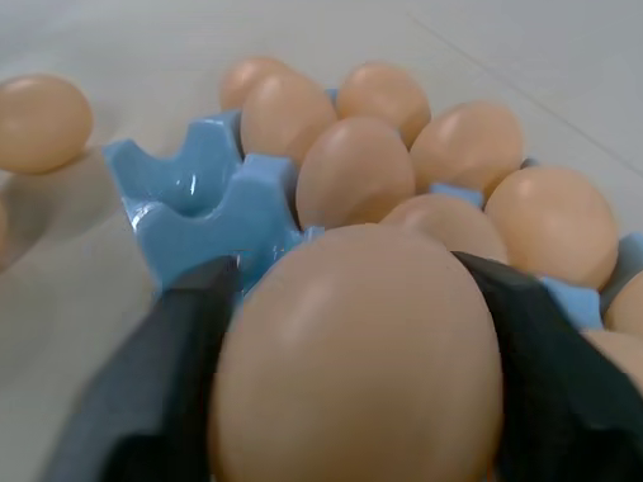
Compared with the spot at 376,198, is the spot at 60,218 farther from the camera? yes
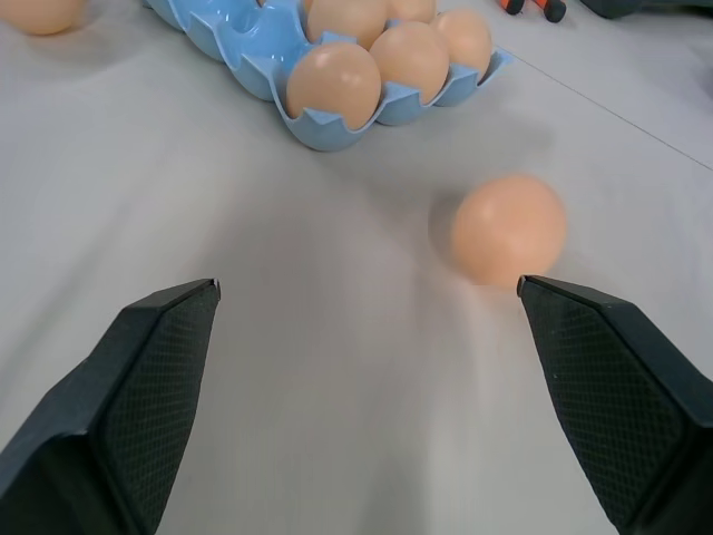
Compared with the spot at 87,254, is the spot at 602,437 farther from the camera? no
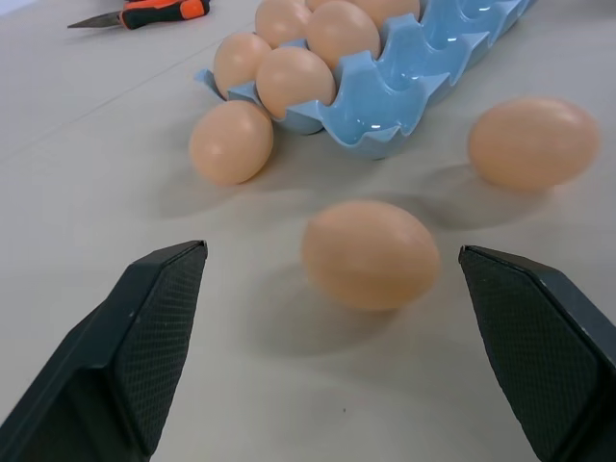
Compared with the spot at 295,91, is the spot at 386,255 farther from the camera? no
